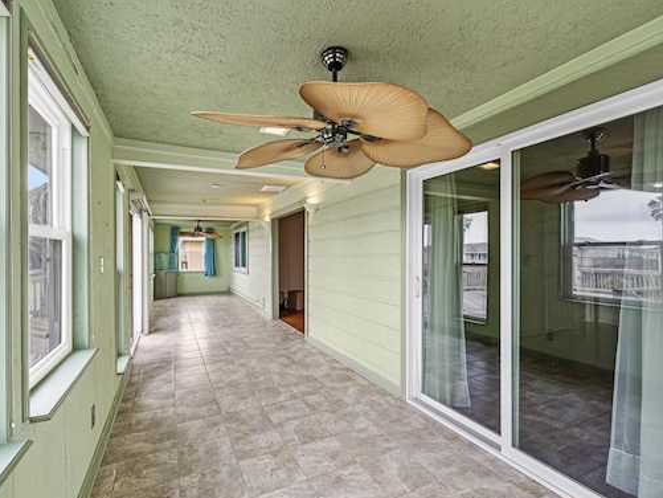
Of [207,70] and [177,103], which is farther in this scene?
[177,103]

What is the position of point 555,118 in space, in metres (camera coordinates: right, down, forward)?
(1.32, -0.76, 2.07)

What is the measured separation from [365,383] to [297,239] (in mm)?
4704

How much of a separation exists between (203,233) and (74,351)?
24.7 feet

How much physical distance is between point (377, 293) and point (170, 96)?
2.54m

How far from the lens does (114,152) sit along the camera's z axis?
303cm

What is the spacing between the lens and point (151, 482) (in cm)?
200

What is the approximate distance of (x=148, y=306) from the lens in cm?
603

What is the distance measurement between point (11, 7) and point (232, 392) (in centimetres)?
315

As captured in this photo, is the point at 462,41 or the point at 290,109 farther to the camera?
the point at 290,109

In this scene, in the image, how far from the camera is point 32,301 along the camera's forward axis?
62.6 inches

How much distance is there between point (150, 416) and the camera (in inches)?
111

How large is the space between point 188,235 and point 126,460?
30.2 feet

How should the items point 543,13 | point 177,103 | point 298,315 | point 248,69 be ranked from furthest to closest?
point 298,315, point 177,103, point 248,69, point 543,13

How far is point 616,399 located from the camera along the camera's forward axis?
1914mm

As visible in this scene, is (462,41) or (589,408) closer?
(462,41)

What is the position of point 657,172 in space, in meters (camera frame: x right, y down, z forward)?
(1.59, -0.37, 1.71)

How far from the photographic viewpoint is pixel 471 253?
274cm

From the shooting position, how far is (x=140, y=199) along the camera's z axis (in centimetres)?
497

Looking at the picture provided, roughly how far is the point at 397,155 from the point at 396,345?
214 cm

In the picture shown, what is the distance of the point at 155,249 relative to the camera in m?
10.5

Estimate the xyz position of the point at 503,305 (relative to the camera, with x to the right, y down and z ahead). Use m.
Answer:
(1.17, 0.39, 2.34)

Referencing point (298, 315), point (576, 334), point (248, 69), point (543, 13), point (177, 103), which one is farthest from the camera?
point (298, 315)
